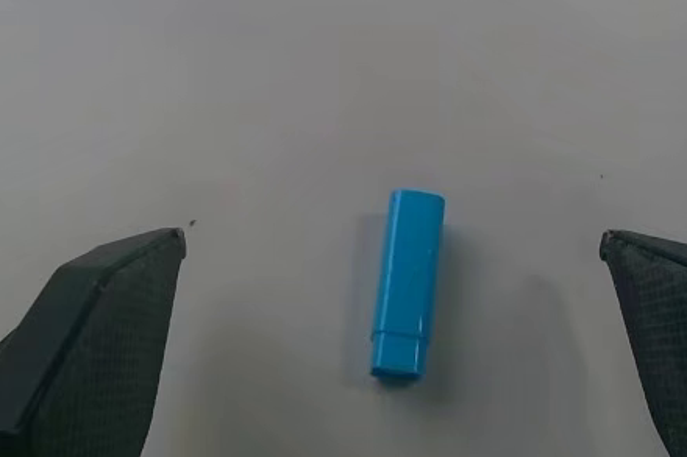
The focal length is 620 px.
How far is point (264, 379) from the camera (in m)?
0.10
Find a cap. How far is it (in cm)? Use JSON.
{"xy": [408, 283], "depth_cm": 10.8}
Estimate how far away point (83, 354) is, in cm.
6.5
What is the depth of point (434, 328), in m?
0.11
